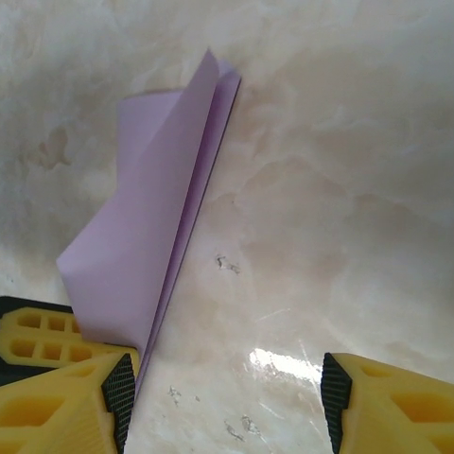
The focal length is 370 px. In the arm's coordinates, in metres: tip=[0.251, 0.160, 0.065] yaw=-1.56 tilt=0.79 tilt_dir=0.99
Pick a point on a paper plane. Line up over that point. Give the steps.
Paper plane: at (155, 228)
Where the gripper would land: (325, 322)
Offset right in the picture ≈ -0.063 m
Offset up in the picture ≈ 0.034 m
Picture right, in the arm's axes = (cos(yaw), sin(yaw)) = (cos(-1.56), sin(-1.56)) = (0.011, -1.000)
Picture up, in the arm's axes = (-sin(yaw), cos(yaw)) = (1.000, 0.011)
Move = offset right · picture right + offset up · picture up = -0.063 · (0.011, -1.000) + 0.034 · (1.000, 0.011) = (0.033, 0.063) m
Goal = tip + move = (0.251, 0.160) + (0.033, 0.063) = (0.284, 0.223) m
Distance to move = √(0.033² + 0.063²) = 0.071 m
Lined up before the move (within 0.02 m)? 0.071 ≥ 0.02, so no
